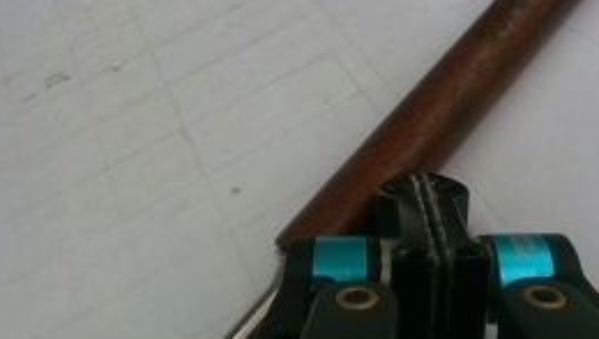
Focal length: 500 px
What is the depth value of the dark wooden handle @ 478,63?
0.116 m.

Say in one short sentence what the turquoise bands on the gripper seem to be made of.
They seem to be made of shiny coloured metal.

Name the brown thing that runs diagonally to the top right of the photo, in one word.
Handle

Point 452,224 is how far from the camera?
0.078 m.

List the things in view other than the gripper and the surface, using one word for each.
Handle

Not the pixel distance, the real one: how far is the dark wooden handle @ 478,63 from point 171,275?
0.087 m.

